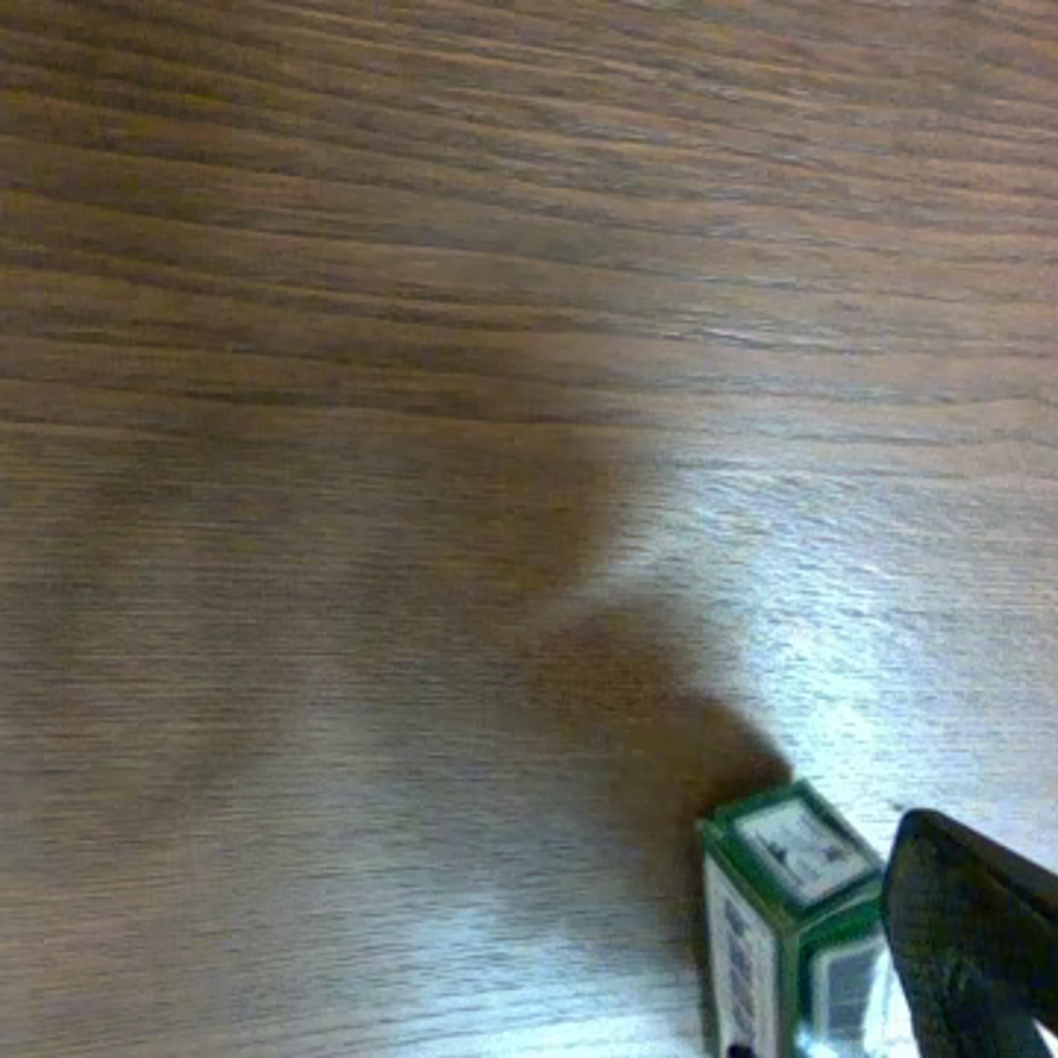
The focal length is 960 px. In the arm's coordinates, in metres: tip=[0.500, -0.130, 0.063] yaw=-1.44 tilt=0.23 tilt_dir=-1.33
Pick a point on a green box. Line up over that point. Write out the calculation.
Green box: at (789, 865)
Going straight down, the gripper lands at: (323, 565)
Gap right in the picture ≈ 0.087 m
Gap up in the picture ≈ -0.066 m
Picture right, in the arm's axes = (cos(yaw), sin(yaw)) = (cos(-1.44), sin(-1.44)) = (0.130, -0.991)
Picture up, in the arm's axes = (-sin(yaw), cos(yaw)) = (0.991, 0.130)
Move = gap right · picture right + gap up · picture up = 0.087 · (0.130, -0.991) + (-0.066) · (0.991, 0.130) = (-0.054, -0.095) m
New position = tip + move = (0.500, -0.130) + (-0.054, -0.095) = (0.446, -0.225) m
Length of the move = √((-0.054)² + (-0.095)²) = 0.109 m
Lined up already (within 0.02 m)? 0.109 ≥ 0.02, so no
